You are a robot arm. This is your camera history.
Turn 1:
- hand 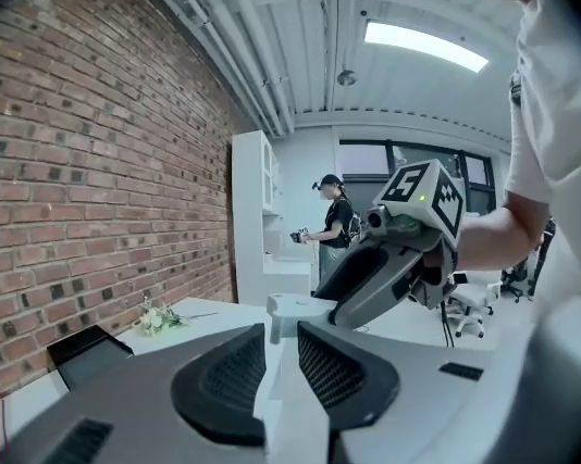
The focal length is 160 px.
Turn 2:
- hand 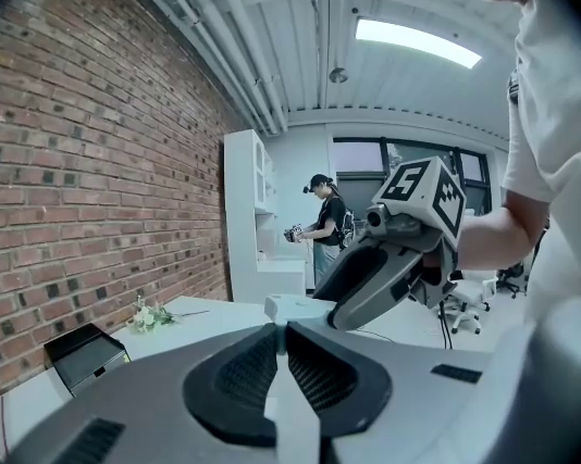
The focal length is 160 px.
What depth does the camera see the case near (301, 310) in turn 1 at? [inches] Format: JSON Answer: {"result_in": 5.2}
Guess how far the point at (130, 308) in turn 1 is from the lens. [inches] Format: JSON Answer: {"result_in": 17.3}
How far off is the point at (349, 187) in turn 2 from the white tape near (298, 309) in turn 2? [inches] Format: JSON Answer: {"result_in": 109.3}
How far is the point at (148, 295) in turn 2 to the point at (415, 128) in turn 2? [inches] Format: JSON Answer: {"result_in": 150.9}
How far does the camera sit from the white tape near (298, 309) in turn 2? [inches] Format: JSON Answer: {"result_in": 5.5}
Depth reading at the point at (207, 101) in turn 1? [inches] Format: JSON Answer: {"result_in": 37.1}
